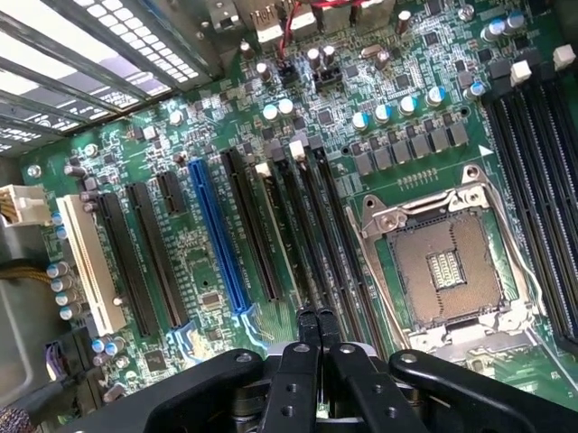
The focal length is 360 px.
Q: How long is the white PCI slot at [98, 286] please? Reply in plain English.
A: Lengthwise, the white PCI slot at [98, 286] comes in at around 84 mm.
